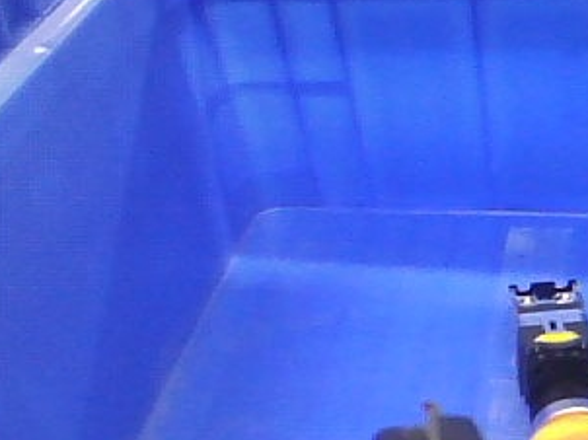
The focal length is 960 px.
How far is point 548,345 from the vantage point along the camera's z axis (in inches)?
14.45

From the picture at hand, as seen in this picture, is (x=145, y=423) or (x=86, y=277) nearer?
(x=86, y=277)

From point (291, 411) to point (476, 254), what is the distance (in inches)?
4.74

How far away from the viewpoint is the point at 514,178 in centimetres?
46.2

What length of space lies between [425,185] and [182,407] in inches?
6.32

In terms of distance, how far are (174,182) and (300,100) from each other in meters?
0.07

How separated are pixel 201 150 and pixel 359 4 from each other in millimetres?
104

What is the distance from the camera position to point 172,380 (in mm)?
439

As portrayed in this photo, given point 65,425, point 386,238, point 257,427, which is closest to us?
point 65,425

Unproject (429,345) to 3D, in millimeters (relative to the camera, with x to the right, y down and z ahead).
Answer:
(61, 57, 427)

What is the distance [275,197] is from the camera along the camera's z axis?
51.4 cm

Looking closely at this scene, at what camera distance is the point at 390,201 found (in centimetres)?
49.3

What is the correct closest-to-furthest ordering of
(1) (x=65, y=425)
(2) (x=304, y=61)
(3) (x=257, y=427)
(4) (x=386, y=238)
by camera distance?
(1) (x=65, y=425), (3) (x=257, y=427), (2) (x=304, y=61), (4) (x=386, y=238)

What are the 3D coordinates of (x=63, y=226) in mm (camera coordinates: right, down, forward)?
(-84, 3, 366)

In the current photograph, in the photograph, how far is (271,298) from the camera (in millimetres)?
469

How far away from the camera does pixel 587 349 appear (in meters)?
0.37

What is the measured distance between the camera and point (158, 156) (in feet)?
1.41

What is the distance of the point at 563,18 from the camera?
401 mm

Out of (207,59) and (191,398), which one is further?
(207,59)

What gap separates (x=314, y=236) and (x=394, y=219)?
0.139 ft

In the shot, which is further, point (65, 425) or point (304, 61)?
point (304, 61)

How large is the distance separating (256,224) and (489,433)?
180 millimetres

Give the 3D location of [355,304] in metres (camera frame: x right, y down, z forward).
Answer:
(0.029, 0.040, 0.454)
